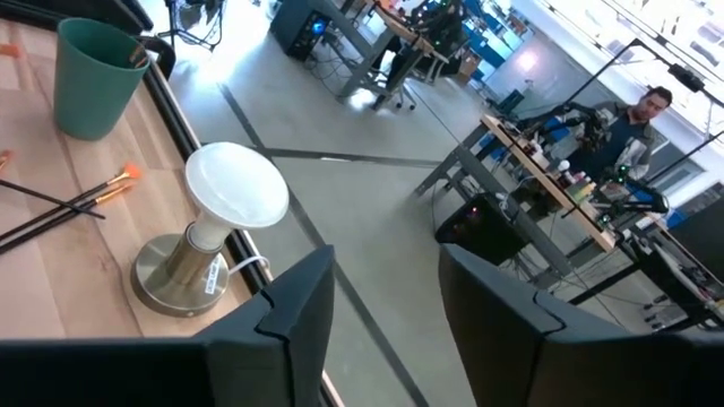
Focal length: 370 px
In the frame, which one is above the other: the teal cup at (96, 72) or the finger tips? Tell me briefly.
The teal cup at (96, 72) appears above the finger tips in the frame.
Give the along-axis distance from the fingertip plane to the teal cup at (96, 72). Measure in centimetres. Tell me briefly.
That'd be 31.4 cm.
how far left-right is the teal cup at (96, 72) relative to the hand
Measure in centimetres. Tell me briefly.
Roughly 29.1 cm left for the teal cup at (96, 72).
